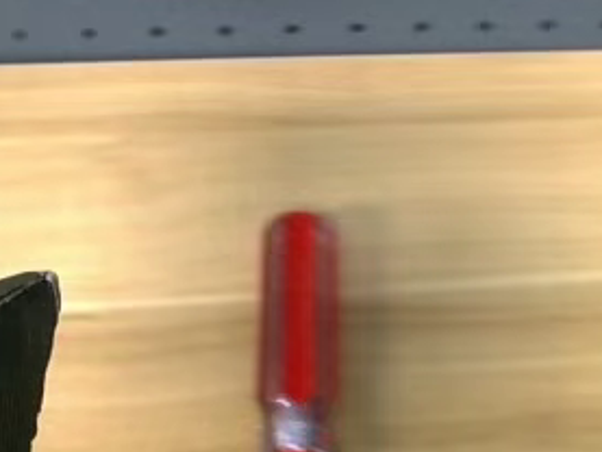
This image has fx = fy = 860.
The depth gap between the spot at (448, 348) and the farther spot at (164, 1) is 2.1 inches.
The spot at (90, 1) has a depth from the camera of 12.2 inches.
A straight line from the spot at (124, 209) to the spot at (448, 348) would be 4.4 inches long.
